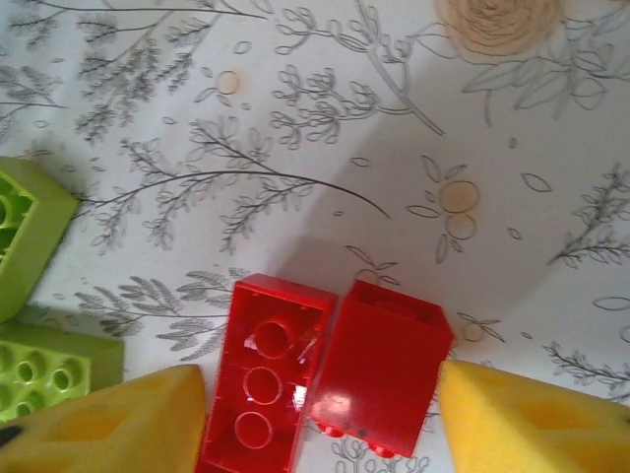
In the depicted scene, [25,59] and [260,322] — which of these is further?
[25,59]

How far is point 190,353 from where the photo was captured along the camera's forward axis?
154mm

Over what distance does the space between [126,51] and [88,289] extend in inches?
3.90

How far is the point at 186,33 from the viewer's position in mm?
146

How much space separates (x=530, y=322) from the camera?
0.127 meters

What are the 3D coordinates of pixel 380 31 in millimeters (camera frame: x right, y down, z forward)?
(22, -70, 131)

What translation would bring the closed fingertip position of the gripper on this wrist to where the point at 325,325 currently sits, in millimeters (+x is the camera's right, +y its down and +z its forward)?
(1, -7, 28)

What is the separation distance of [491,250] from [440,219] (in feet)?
0.065

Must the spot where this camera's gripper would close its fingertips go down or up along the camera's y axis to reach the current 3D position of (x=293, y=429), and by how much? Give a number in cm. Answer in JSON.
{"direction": "down", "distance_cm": 3.0}

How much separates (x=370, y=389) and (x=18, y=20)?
7.98 inches

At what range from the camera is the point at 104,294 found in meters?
0.161

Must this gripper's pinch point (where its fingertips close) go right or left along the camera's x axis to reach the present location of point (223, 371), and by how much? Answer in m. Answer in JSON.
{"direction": "left", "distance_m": 0.032}

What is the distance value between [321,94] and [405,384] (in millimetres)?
99

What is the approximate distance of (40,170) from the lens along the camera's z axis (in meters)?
0.160

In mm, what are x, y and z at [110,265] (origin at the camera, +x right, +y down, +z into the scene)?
(-86, 12, 159)

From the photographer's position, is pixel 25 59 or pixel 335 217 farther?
pixel 25 59

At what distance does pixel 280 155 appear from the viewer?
0.141 meters

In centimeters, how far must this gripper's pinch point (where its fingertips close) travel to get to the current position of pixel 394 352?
2.4

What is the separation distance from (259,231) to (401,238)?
52mm

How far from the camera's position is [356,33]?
133 millimetres

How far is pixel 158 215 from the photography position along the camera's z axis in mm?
153

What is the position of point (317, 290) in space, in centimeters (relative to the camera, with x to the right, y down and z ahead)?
(0.0, 1.9, 13.7)

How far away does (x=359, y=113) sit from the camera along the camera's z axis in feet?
0.441

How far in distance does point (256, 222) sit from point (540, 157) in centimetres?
10.0

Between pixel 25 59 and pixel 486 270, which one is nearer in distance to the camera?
pixel 486 270
